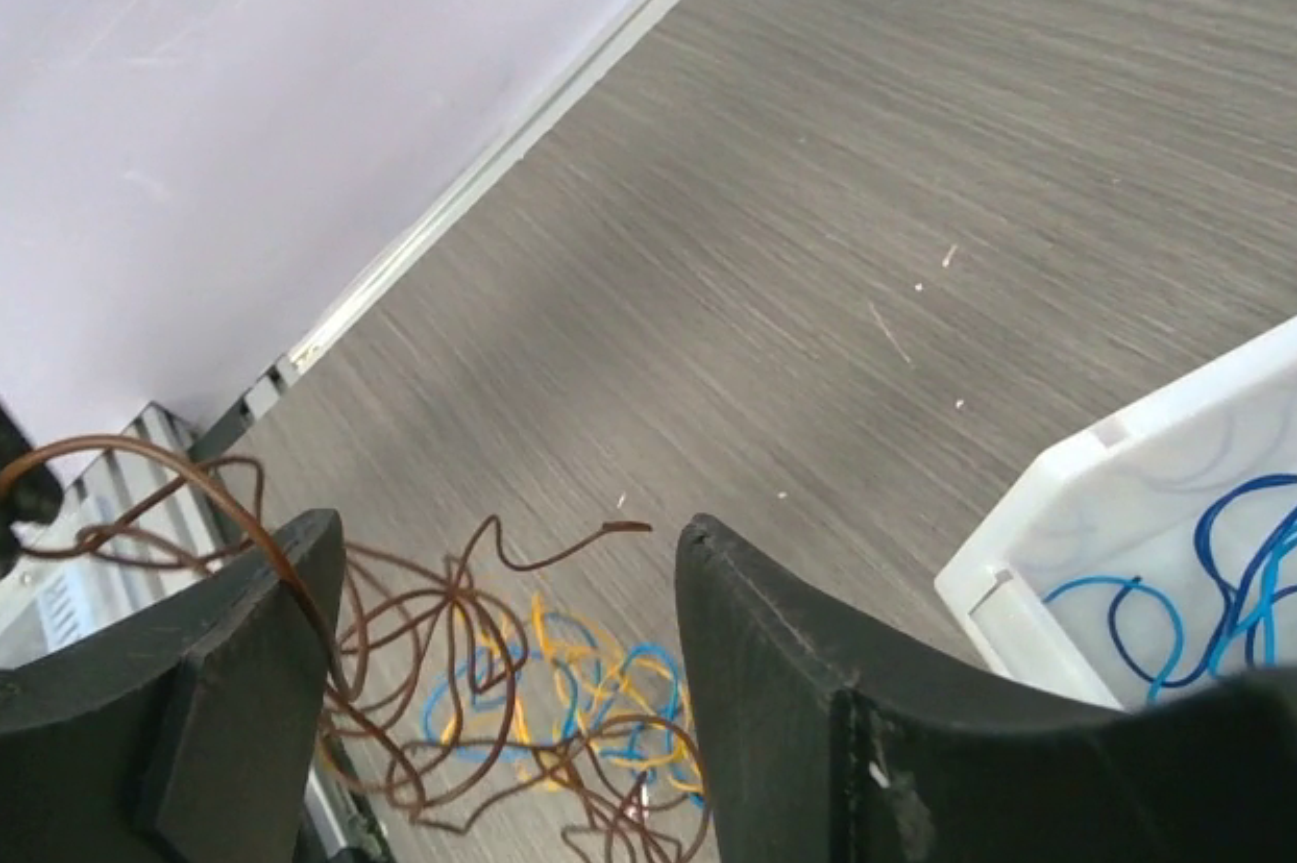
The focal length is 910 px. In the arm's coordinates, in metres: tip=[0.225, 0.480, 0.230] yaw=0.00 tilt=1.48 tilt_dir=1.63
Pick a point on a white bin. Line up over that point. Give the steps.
White bin: at (1258, 413)
Where the gripper would land: (816, 779)
Gap right in the image ~ 0.143 m
Gap up in the image ~ 0.064 m
Image right, in the arm's axes = (cos(yaw), sin(yaw)) = (cos(0.00), sin(0.00)) = (1.000, 0.000)
Image up, in the arm's axes = (-sin(yaw), cos(yaw)) = (0.000, 1.000)
Move = gap right * image right + gap up * image up = 0.143 * (1.000, 0.000) + 0.064 * (0.000, 1.000) = (0.143, 0.064) m
New position = tip + move = (0.225, 0.480) + (0.143, 0.064) = (0.368, 0.544) m
Distance to move = sqrt(0.143**2 + 0.064**2) = 0.157 m
Lined up to begin with (within 0.02 m)? 0.157 >= 0.02, so no
